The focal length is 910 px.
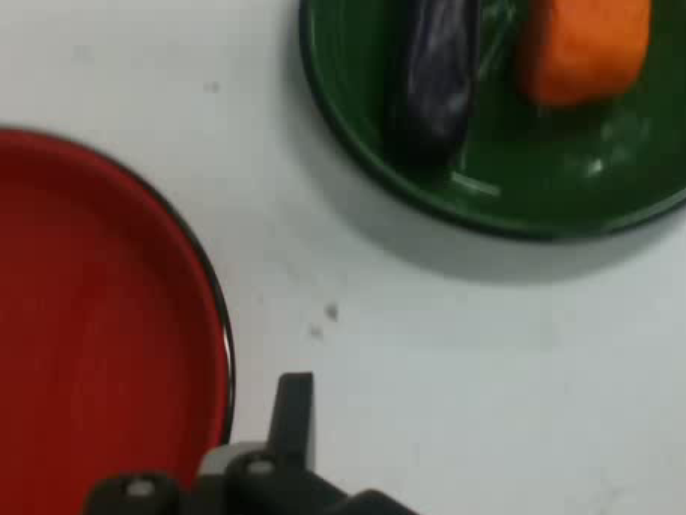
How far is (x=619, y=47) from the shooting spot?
0.388 m

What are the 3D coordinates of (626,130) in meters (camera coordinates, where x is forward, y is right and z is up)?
(0.428, 0.134, 0.060)

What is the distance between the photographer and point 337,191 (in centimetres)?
43.1

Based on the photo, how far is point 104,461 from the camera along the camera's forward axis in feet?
1.300

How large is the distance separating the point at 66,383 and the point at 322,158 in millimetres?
155

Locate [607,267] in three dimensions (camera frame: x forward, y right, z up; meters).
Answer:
(0.413, 0.120, -0.004)

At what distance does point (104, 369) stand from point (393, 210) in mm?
149

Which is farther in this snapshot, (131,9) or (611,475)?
(131,9)

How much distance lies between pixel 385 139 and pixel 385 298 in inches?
2.92

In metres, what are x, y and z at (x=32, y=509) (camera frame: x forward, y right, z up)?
(0.392, -0.131, -0.106)

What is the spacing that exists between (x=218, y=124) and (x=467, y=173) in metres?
0.124

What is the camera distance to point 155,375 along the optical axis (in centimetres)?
40.5

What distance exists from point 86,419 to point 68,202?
0.320ft

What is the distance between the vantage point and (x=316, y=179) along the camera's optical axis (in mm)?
434

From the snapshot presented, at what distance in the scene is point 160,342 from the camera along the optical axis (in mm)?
408

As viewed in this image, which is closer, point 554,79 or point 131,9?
point 554,79

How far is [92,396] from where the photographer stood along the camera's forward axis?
40.5 cm

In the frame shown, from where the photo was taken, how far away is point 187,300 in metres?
0.401

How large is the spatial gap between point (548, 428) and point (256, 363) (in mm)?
131

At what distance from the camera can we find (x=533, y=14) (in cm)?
41.4

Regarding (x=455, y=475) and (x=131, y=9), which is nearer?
(x=455, y=475)
